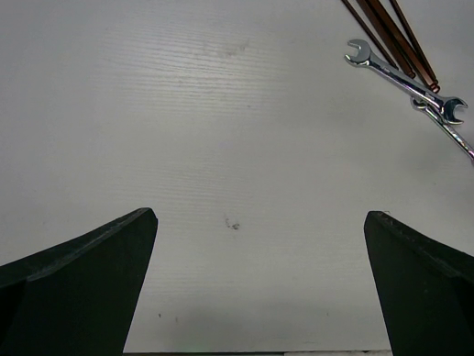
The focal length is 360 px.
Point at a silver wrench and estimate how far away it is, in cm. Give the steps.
Location: (445, 106)
Edges: (357, 53), (454, 111)
Span in the image = √((454 − 357)² + (111 − 53)²) = 113 px
Actual span ≈ 12.9 cm
Distance from the camera = focal length × actual span ÷ span in the image = 360 × 12.9 ÷ 113 = 41.1 cm
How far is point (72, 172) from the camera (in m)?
0.36
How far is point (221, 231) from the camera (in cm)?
38.1
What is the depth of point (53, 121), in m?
0.36
